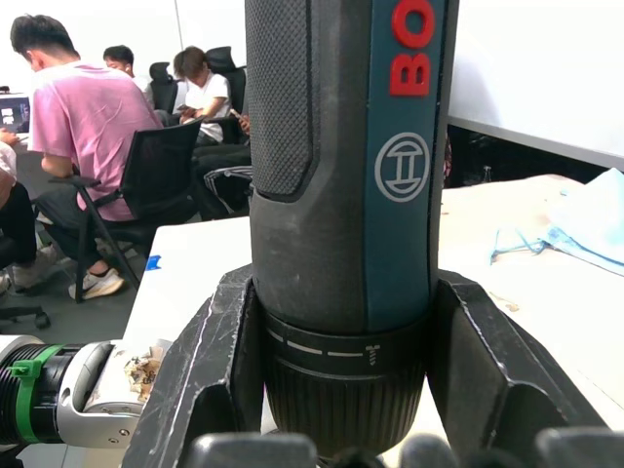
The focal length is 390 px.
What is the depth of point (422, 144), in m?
0.063
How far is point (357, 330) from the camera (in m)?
0.068
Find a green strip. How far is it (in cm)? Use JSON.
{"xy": [26, 370], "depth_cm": 21.1}
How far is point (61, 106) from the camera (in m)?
1.261
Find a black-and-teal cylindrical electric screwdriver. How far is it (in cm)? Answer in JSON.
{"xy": [349, 75], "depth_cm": 5.7}
